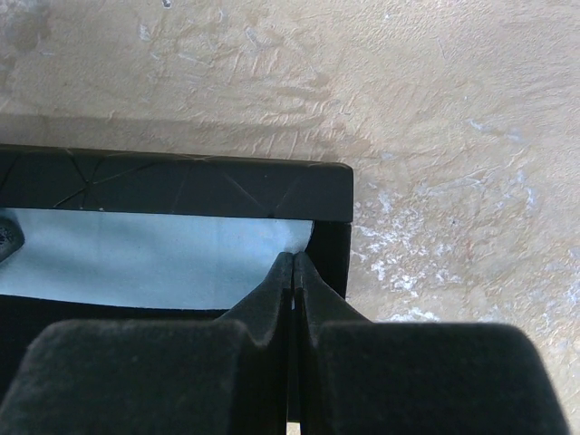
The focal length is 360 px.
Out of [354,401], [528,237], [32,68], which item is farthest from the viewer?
[528,237]

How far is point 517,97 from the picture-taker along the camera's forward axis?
0.142 metres

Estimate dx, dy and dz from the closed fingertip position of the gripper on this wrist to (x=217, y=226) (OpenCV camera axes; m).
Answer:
(-0.030, -0.014, -0.006)

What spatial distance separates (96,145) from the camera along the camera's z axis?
0.142 m

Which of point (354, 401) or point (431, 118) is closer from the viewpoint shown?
point (354, 401)

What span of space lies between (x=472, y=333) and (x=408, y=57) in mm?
130

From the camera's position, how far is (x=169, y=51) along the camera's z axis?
133mm

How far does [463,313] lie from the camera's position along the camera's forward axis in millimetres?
169

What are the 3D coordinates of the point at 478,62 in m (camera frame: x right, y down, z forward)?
(0.072, -0.063, 0.138)

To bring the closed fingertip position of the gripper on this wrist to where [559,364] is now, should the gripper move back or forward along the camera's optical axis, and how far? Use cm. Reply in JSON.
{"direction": "forward", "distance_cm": 2.9}

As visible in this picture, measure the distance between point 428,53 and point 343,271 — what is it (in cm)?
9.4

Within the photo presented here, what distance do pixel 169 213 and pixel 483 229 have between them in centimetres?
13.3

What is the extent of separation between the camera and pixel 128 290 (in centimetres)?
15.0

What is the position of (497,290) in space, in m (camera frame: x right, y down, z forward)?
(0.095, 0.032, 0.166)

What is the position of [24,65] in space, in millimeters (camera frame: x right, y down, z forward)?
(-103, -59, 133)

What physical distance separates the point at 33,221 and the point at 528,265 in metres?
0.216

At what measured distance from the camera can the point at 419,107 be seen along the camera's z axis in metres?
0.142

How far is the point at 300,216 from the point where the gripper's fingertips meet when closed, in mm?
28

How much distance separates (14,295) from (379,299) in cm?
15.9

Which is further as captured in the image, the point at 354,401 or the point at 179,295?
the point at 179,295

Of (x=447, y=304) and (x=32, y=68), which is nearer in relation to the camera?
(x=32, y=68)

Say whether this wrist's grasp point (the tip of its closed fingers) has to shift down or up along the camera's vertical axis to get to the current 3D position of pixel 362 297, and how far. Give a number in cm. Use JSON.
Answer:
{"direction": "down", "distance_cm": 1.9}

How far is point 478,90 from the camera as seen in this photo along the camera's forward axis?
0.141m

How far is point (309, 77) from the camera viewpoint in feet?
0.452

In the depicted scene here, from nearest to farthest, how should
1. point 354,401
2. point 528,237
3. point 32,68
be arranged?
point 354,401, point 32,68, point 528,237

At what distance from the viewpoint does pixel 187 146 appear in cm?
14.3

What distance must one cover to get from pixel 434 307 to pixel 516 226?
5.2 cm
